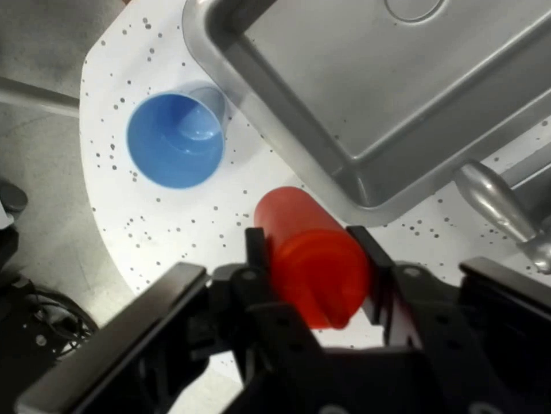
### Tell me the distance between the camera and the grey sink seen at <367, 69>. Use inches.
Around 11.1 inches.

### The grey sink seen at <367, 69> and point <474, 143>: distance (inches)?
I'd say 3.4 inches.

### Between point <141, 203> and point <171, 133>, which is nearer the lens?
Pretty sure it's point <171, 133>.

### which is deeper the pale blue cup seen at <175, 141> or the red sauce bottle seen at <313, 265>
That's the pale blue cup.

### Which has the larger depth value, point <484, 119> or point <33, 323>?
Point <33, 323>, it's more distant.

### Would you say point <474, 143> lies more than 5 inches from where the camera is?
Yes.

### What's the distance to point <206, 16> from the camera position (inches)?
8.9 inches or so.

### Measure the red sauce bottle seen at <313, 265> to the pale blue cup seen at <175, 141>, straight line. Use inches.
Around 5.6 inches, point to point.

